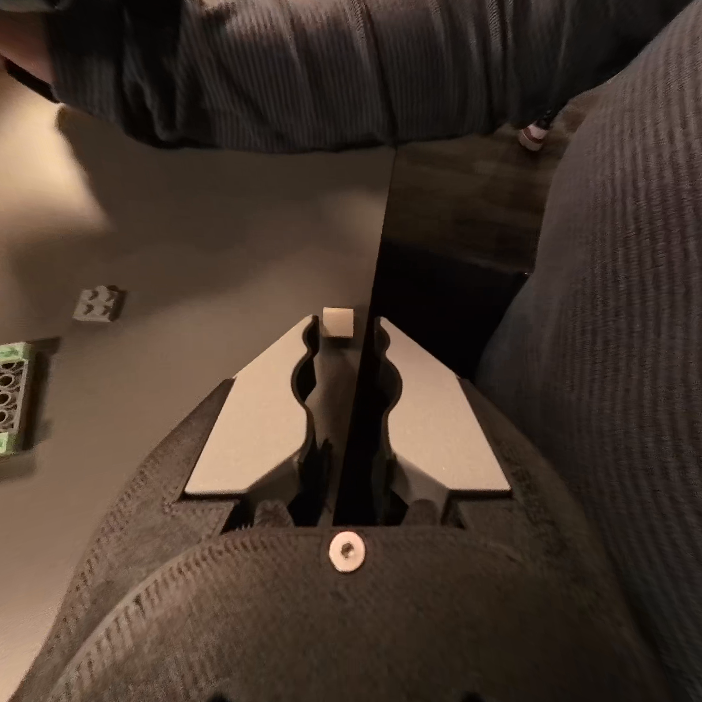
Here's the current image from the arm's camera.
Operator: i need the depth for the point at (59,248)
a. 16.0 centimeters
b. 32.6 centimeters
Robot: a
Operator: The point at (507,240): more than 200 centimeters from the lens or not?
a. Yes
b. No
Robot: b
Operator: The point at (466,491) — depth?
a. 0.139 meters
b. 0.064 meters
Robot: b
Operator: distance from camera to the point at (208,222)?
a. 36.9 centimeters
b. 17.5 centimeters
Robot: b
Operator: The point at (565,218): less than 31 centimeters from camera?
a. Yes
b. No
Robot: a
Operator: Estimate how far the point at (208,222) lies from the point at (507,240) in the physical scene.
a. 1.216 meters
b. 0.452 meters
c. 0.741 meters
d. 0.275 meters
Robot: a
